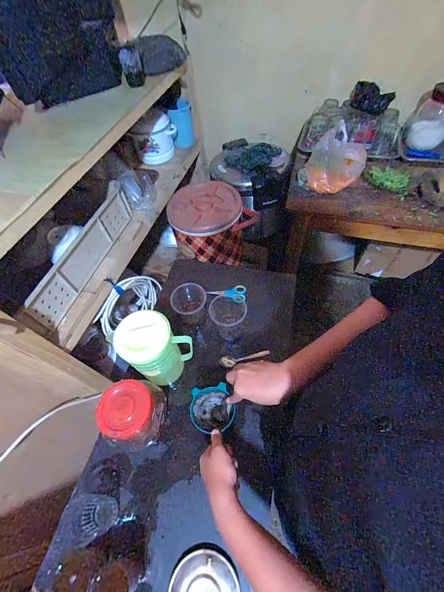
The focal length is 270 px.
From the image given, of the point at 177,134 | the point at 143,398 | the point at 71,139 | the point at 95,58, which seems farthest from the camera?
the point at 177,134

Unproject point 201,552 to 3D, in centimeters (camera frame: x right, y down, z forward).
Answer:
(-3.7, 45.9, 47.6)

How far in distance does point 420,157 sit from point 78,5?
1302mm

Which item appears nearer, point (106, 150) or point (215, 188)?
point (215, 188)

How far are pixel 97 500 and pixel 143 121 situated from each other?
51.06 inches

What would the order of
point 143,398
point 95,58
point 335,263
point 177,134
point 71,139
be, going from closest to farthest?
point 143,398, point 95,58, point 71,139, point 177,134, point 335,263

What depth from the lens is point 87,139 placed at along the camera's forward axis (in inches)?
42.17

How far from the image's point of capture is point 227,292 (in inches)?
30.91

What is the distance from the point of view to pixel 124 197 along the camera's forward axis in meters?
1.012

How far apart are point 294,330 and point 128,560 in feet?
3.039

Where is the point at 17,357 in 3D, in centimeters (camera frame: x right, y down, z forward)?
(-51.8, 15.5, 67.3)

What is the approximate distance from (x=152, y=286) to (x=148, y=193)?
1.264 ft

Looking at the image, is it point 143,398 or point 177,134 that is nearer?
point 143,398

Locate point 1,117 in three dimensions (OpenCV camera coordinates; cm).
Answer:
(-75.2, -60.8, 90.9)

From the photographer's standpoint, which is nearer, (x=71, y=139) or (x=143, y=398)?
(x=143, y=398)

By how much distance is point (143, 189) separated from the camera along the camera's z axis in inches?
43.01

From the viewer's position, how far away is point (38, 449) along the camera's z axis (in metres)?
0.810

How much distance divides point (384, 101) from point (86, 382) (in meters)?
1.523

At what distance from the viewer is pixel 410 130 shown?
1.067 m

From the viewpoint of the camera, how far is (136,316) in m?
0.540

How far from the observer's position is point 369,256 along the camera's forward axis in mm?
1232

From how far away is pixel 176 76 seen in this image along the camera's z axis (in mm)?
1151

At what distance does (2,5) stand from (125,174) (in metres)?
0.523
